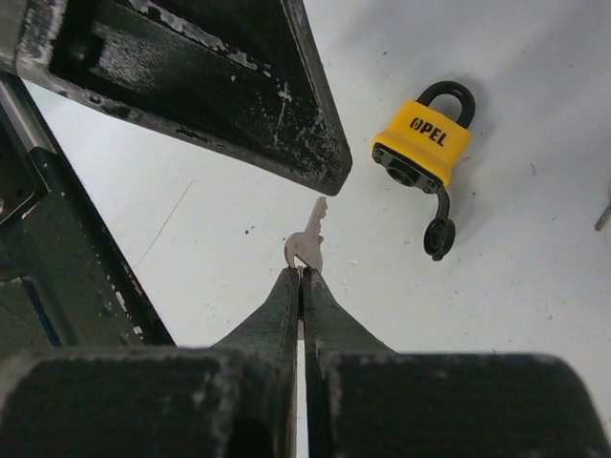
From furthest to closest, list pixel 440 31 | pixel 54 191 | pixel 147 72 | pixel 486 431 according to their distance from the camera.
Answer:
pixel 54 191 → pixel 440 31 → pixel 147 72 → pixel 486 431

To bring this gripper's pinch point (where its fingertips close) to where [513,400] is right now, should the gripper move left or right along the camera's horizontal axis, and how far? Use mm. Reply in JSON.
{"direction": "right", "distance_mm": 18}

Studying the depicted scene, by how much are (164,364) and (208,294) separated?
24.6 centimetres

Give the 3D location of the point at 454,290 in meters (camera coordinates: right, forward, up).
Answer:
(0.086, 0.237, -0.036)

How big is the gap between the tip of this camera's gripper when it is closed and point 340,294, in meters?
0.11

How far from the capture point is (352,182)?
0.26m

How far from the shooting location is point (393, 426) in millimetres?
31

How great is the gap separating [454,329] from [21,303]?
30.1 centimetres

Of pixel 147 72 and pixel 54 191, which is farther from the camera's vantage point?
pixel 54 191

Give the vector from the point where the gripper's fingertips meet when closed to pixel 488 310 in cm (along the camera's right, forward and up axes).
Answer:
(10.5, 8.2, -2.8)

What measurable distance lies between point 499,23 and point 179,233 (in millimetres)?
250

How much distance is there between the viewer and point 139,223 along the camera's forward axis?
293mm

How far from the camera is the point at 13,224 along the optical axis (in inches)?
12.33

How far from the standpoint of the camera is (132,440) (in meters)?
0.03

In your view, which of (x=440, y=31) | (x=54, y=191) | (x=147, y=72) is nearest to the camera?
(x=147, y=72)

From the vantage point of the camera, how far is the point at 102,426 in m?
0.03

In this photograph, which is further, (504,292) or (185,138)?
(504,292)

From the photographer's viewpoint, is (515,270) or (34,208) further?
(34,208)

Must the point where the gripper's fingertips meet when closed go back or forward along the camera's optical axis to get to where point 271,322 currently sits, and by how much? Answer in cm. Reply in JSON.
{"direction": "back", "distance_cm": 5.6}

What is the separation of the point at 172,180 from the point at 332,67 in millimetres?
137

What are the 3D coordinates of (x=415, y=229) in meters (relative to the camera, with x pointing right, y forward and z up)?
(0.066, 0.248, 0.000)

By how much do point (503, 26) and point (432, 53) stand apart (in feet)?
0.15

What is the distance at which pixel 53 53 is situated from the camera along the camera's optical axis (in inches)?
3.21

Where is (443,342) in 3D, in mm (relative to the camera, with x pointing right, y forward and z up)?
(79, 234, -65)

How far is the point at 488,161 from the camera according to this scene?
0.805 feet

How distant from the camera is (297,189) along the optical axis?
0.885 ft

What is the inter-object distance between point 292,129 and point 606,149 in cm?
21.2
